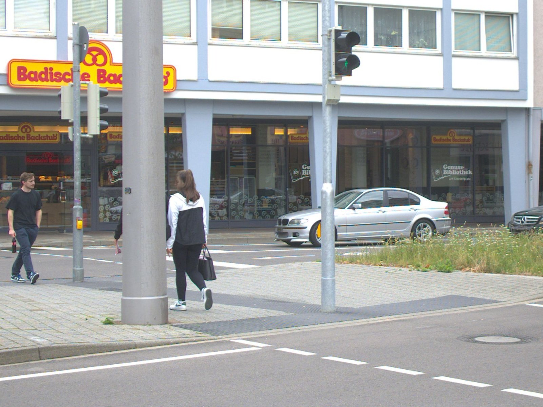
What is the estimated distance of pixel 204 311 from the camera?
13893mm

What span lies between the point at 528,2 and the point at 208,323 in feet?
84.0

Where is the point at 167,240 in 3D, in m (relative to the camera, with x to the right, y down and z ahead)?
(-1.11, 0.39, 12.37)

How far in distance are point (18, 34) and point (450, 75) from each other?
12.8 metres

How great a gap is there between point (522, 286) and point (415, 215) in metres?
12.4

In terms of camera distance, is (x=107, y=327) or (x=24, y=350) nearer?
(x=24, y=350)

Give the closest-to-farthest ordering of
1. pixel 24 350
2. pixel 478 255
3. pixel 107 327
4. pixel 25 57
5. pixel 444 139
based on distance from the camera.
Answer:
pixel 24 350
pixel 107 327
pixel 478 255
pixel 25 57
pixel 444 139

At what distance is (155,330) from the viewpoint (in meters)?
11.9

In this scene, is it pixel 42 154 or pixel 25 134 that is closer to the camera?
pixel 25 134

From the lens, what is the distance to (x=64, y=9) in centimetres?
3063

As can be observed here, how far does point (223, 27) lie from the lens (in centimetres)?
3235

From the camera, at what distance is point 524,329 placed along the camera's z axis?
40.4ft

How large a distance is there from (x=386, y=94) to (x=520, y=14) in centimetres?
547

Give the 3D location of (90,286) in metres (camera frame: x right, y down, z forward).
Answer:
(-2.79, 1.27, 17.89)

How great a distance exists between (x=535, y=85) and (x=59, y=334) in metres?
26.7

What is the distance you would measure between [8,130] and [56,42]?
4.69m

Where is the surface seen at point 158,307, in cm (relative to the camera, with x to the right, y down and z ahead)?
(-119, 109, 1231)

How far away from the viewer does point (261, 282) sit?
17904 mm

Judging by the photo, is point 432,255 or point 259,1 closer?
point 432,255

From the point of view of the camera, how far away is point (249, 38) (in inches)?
1396

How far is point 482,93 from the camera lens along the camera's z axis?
35182mm

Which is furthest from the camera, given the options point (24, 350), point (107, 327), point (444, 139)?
point (444, 139)

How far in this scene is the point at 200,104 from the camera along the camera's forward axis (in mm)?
32383
